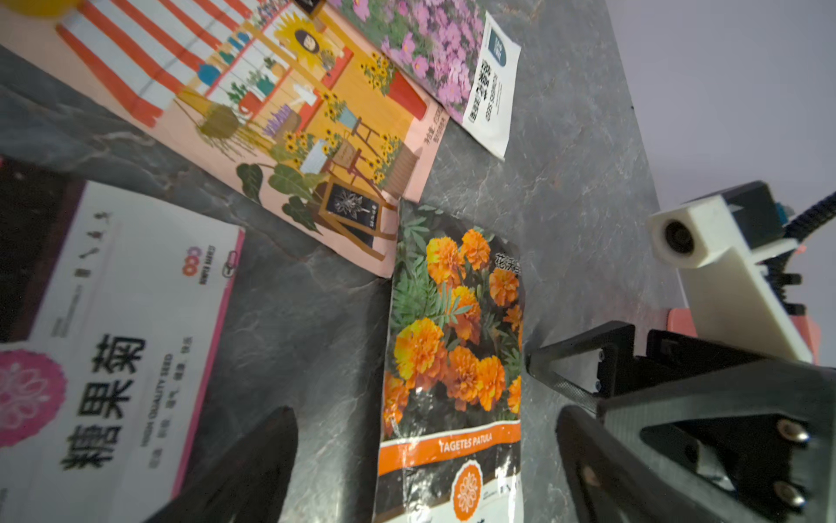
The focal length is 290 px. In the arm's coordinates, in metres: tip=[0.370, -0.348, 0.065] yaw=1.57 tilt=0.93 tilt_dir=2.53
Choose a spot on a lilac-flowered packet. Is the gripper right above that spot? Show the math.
Lilac-flowered packet: pixel (445, 42)
Where the gripper would land: (360, 401)
Offset right in the image ~ 0.042 m
Offset up in the image ~ 0.200 m
Image right, in the arm's axes = (cos(yaw), sin(yaw)) = (cos(1.57), sin(1.57)) = (0.001, 1.000)
Image up, in the arm's axes = (-sin(yaw), cos(yaw)) = (-1.000, 0.001)
Move = offset right * image right + offset up * image up = 0.042 * (0.001, 1.000) + 0.200 * (-1.000, 0.001) = (-0.200, 0.042) m
Goal = tip + move = (0.370, -0.348) + (-0.200, 0.042) = (0.170, -0.306) m
Distance to move = sqrt((-0.200)**2 + 0.042**2) = 0.204 m
Lined up (within 0.02 m)? 0.204 >= 0.02, so no
